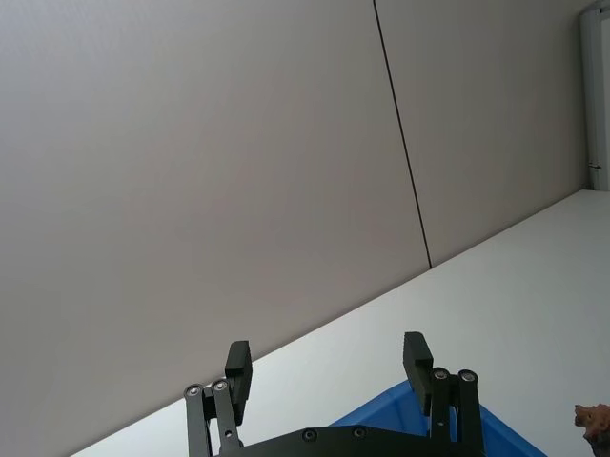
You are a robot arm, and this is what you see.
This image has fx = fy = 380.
The distance between the lens and the point at 418,160 is 25.2 inches.
Between the point at 483,412 and the point at 34,89, the one that comes first in depth is the point at 483,412.
The distance between the lens and the point at 282,310 is 23.0 inches.
From the viewpoint of this photo, the point at 132,139 is 18.2 inches away.
Seen from the camera, the point at 188,98 lies at a depth of 18.9 inches.
The camera is separated from the point at 58,376 by 18.5 inches.
